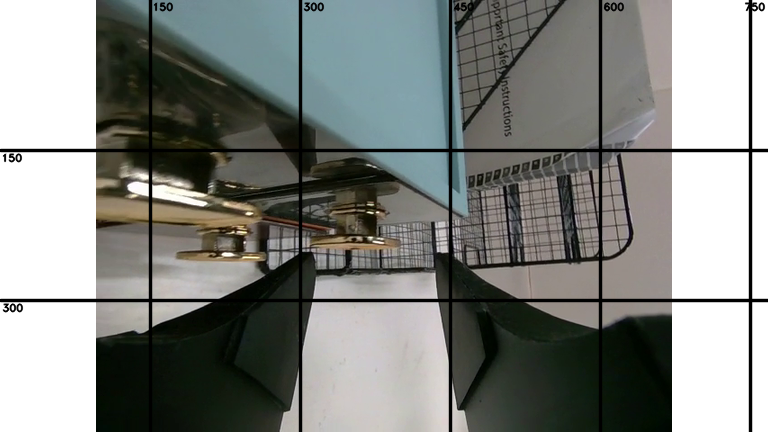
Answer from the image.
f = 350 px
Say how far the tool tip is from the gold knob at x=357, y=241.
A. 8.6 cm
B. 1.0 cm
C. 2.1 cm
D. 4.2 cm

C

